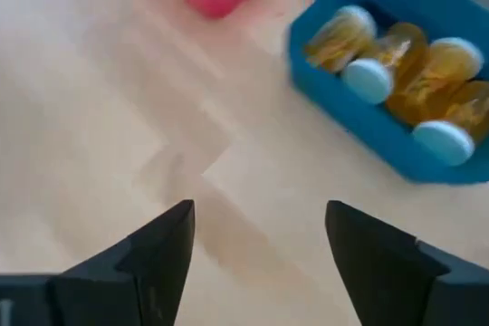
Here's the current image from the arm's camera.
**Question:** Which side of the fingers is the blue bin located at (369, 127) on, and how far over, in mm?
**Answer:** right by 100 millimeters

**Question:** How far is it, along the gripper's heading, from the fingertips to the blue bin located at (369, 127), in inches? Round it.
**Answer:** approx. 5 inches

